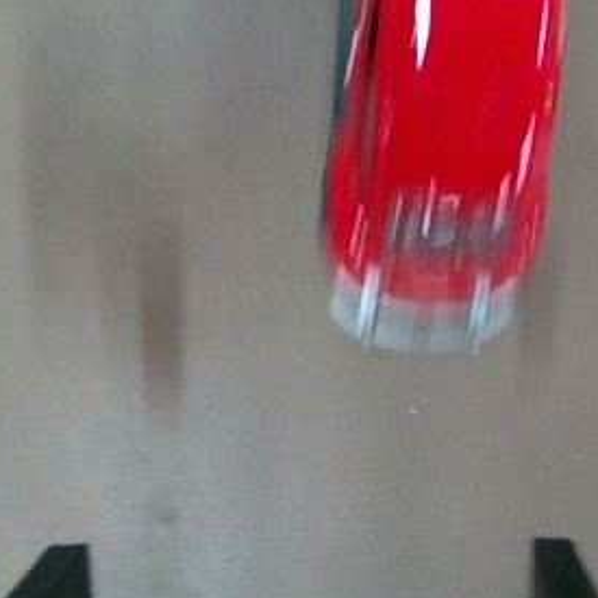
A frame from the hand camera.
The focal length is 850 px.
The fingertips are 3 cm off the table.
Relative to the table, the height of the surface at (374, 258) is 4 cm.
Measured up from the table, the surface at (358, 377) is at 0 cm.
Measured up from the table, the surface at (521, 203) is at 4 cm.
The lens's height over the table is 18 cm.
